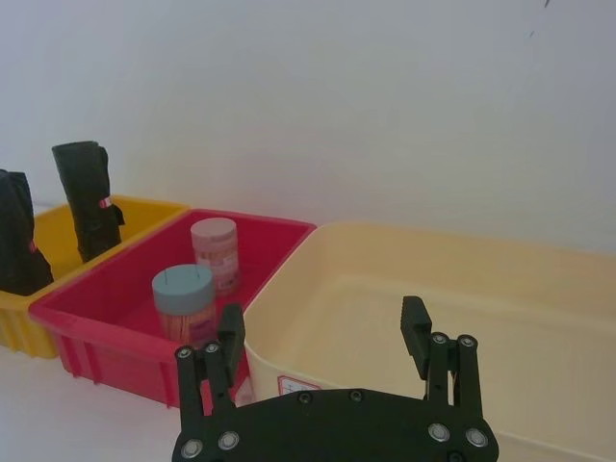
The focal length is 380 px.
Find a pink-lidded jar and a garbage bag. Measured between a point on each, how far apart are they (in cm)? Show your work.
Pink-lidded jar: at (215, 235), depth ≈ 39.5 cm
Garbage bag: at (82, 161), depth ≈ 42.3 cm
Gap across the image ≈ 17.7 cm
Depth gap = 42.3 - 39.5 = 2.8 cm
Straight-line distance = √(gap across the image² + depth gap²) = √(17.7² + 2.8²) = 17.9 cm
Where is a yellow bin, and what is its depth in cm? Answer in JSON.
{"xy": [22, 334], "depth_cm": 33.9}
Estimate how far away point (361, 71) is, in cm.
40.1
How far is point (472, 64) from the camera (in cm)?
36.0
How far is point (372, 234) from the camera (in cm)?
43.5
